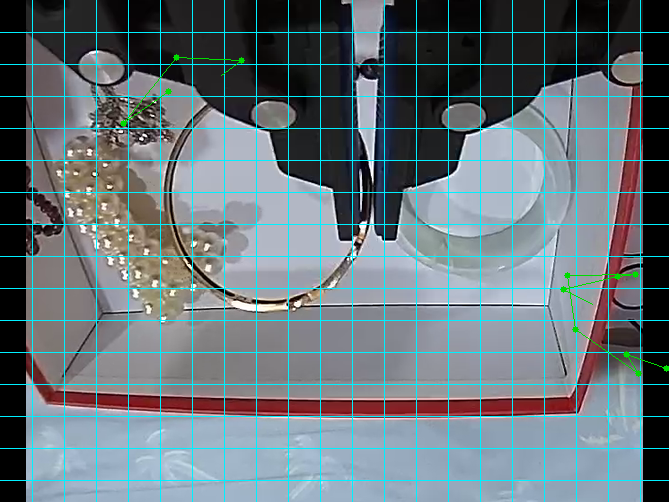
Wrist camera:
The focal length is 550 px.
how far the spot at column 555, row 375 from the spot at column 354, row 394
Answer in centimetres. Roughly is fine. Straight-line distance, the spot at column 555, row 375 to the spot at column 354, row 394: 8 centimetres.
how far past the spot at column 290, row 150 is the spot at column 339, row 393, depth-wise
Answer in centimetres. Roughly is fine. The range offset of the spot at column 339, row 393 beyond the spot at column 290, row 150 is 11 centimetres.
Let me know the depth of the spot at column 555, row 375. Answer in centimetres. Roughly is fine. The depth at the spot at column 555, row 375 is 19 centimetres.
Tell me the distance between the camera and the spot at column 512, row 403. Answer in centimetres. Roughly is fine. Looking through the camera, the spot at column 512, row 403 is about 19 centimetres away.
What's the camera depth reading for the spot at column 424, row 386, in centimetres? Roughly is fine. The spot at column 424, row 386 has a depth from the camera of 20 centimetres.
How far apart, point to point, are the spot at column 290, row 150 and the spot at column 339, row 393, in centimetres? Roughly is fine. The distance from the spot at column 290, row 150 to the spot at column 339, row 393 is 13 centimetres.
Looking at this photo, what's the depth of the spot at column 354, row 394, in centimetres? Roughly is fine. The spot at column 354, row 394 is at a depth of 20 centimetres.
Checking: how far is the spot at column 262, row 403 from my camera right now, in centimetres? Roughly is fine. Seen from the camera, the spot at column 262, row 403 lies at a depth of 21 centimetres.
